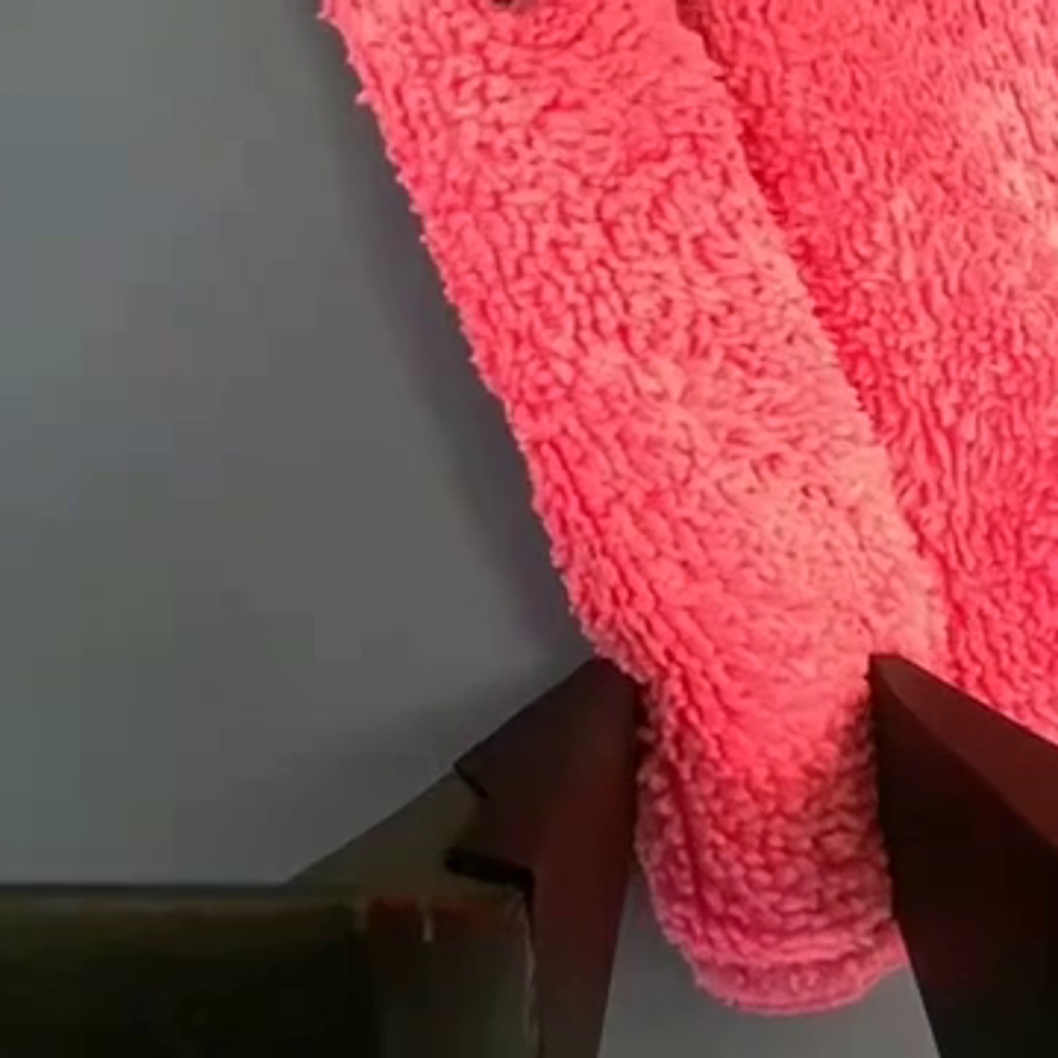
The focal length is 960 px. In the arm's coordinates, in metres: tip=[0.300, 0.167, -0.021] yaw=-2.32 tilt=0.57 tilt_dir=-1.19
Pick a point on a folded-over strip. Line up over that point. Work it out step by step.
Folded-over strip: at (765, 794)
Where the gripper would land: (736, 695)
Gap right in the image ≈ 0.000 m
Gap up in the image ≈ -0.010 m
Image right, in the arm's axes = (cos(yaw), sin(yaw)) = (cos(-2.32), sin(-2.32)) = (-0.681, -0.732)
Image up, in the arm's axes = (-sin(yaw), cos(yaw)) = (0.732, -0.681)
Move = gap right × image right + gap up × image up = 0.000 × (-0.681, -0.732) + (-0.010) × (0.732, -0.681) = (-0.007, 0.007) m
New position = tip + move = (0.300, 0.167) + (-0.007, 0.007) = (0.293, 0.174) m
Distance to move = √((-0.007)² + 0.007²) = 0.010 m
Lined up before the move (within 0.02 m)? 0.010 < 0.02, so yes
